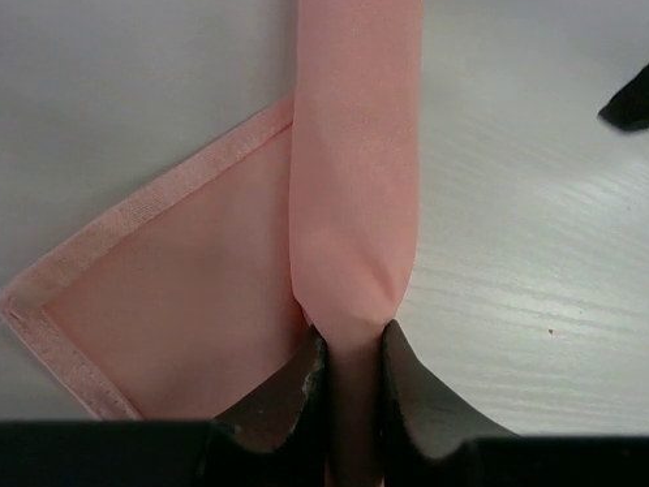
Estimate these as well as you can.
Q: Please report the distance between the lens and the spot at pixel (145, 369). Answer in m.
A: 0.133 m
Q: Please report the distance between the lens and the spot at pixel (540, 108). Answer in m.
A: 0.198 m
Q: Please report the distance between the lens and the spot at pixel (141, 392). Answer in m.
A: 0.132 m
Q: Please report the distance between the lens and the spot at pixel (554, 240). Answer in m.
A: 0.195 m
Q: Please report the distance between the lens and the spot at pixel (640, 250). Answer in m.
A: 0.217 m
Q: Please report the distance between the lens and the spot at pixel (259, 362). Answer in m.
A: 0.145 m
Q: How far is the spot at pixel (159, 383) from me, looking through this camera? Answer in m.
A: 0.134 m
